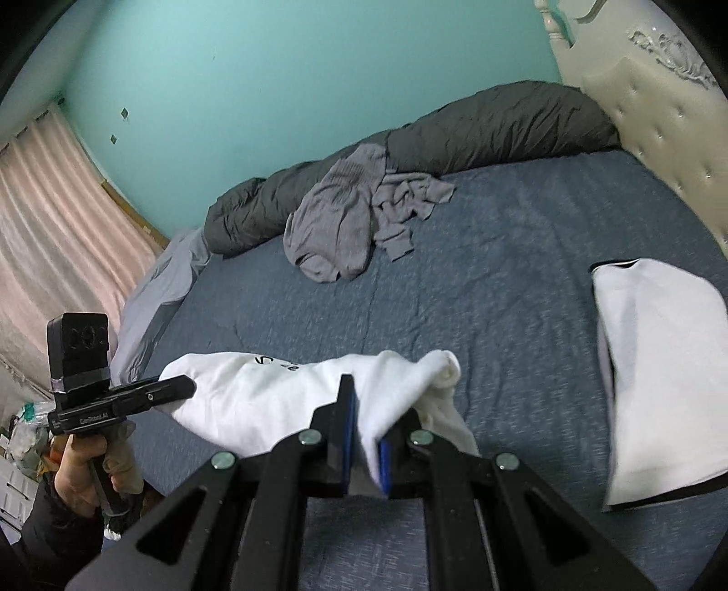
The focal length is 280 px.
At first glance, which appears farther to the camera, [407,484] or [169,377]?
[169,377]

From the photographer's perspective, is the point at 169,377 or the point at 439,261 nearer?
the point at 169,377

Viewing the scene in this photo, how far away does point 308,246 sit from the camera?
0.809m

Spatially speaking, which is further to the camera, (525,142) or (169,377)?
(525,142)

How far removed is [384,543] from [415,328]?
1.276 feet

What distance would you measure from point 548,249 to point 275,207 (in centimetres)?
95.7

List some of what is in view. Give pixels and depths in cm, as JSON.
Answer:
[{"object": "bed", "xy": [501, 282], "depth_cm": 49.3}]

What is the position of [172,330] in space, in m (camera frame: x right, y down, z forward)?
(-0.897, 0.090, 1.074)

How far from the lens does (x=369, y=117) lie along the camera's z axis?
98.3 centimetres

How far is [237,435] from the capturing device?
5.88 inches

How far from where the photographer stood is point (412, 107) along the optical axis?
3.003 feet

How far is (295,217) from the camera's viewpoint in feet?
2.759

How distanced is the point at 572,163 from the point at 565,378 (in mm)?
648

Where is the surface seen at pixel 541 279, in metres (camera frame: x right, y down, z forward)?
(0.333, -0.059, 0.446)

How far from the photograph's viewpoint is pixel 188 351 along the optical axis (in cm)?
89.2

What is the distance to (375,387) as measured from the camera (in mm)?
113

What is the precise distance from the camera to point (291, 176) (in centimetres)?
105.5

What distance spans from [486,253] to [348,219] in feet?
1.277
